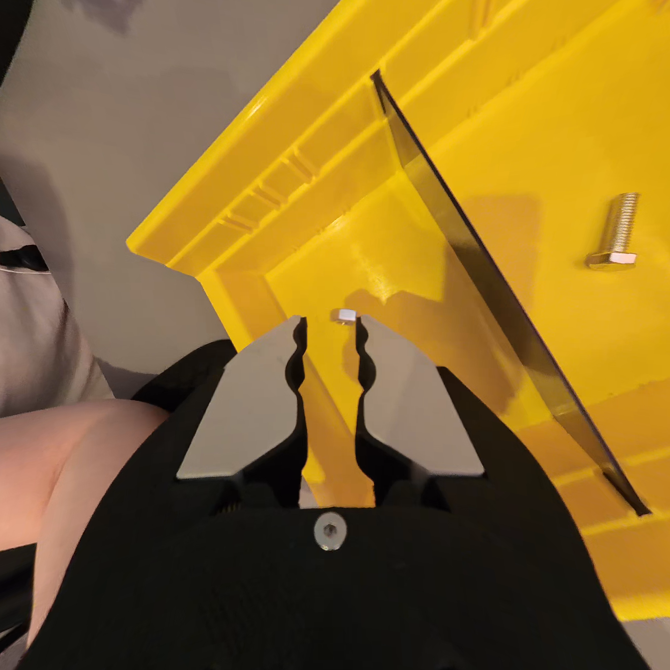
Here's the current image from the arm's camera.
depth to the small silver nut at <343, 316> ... 19.4 cm.
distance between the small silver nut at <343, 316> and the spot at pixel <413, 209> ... 8.4 cm.
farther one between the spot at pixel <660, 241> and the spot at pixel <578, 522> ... The spot at pixel <660, 241>.
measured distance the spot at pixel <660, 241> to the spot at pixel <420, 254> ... 12.0 cm.
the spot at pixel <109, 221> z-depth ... 28.5 cm.
